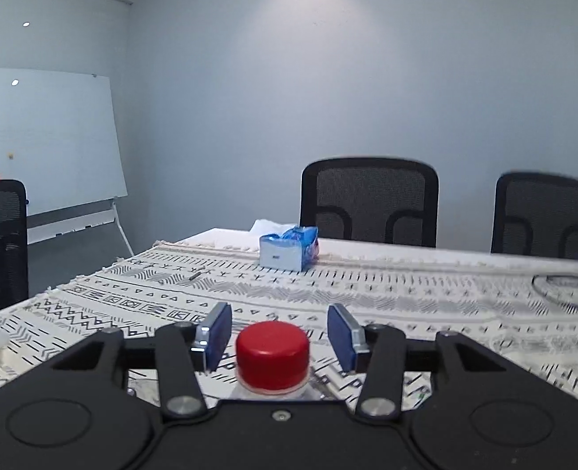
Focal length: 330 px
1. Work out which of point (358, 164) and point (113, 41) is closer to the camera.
point (358, 164)
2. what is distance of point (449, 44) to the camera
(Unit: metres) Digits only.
1.39
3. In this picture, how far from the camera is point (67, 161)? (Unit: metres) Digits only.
1.71
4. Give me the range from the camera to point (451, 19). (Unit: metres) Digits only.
1.35
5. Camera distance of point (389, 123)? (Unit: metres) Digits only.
1.61
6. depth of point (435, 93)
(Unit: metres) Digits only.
1.49
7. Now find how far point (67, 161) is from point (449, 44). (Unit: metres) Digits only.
2.31
